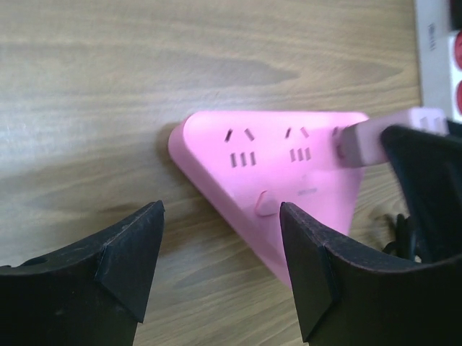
Question: Tell me the along-axis distance from the gripper's tips to the pink triangular power strip at (253, 161). Roughly is fine.
Answer: around 1 inch

Question: Tell me the along-axis distance from the gripper's tips to the white power strip at (440, 42). Roughly is fine.
Answer: around 7 inches

Question: How far does the white power strip at (440, 42) sit to either side of the jaws? Roughly is fine.
Answer: right 8 inches

Question: Need to know: does aligning with the plug at (359, 145) require a leftward move of the jaws?
Answer: no

Question: The pink triangular power strip at (253, 161) — left of the gripper or not?
Answer: no

